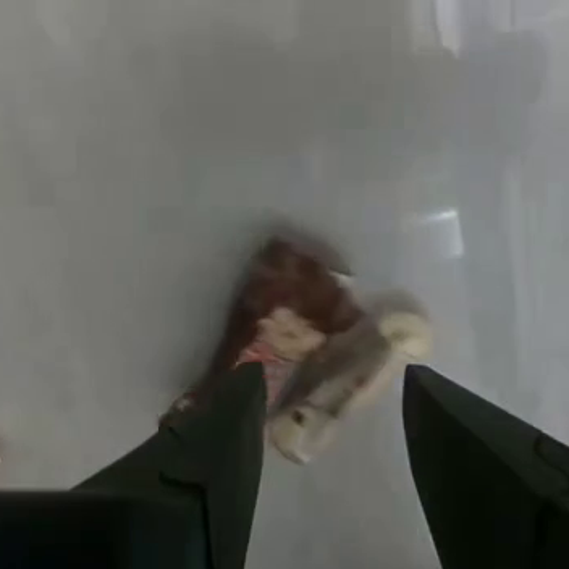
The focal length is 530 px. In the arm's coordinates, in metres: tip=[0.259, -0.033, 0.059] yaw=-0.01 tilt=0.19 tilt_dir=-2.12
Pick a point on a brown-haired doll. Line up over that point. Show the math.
Brown-haired doll: at (286, 309)
Where the gripper would land: (344, 248)
Gap right in the picture: about -0.016 m
Gap up in the picture: about -0.012 m
Picture right, in the arm's axes = (cos(yaw), sin(yaw)) = (cos(-0.01), sin(-0.01)) = (1.000, -0.010)
Picture up, in the arm's axes = (-sin(yaw), cos(yaw)) = (0.010, 1.000)
Move = gap right * picture right + gap up * picture up = -0.016 * (1.000, -0.010) + (-0.012) * (0.010, 1.000) = (-0.016, -0.012) m
New position = tip + move = (0.259, -0.033) + (-0.016, -0.012) = (0.243, -0.045) m
Distance to move = sqrt((-0.016)^2 + (-0.012)^2) = 0.02000 m
Lined up to begin with (within 0.02 m)? 0.02000 >= 0.02, so no
